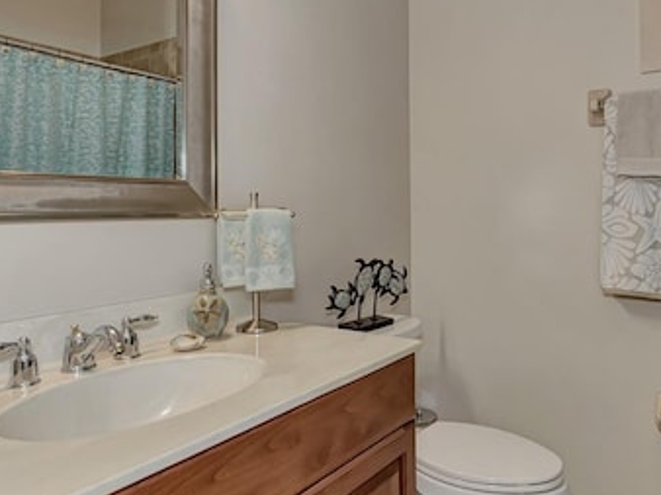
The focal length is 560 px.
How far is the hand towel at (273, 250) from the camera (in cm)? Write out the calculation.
Opposite edges: (270, 208), (270, 291)
True size ≈ 21.0 cm
Size in the image = 291 − 208 = 83 px
Distance = focal length × true size ÷ size in the image = 560 × 21.0 ÷ 83 = 141.7 cm
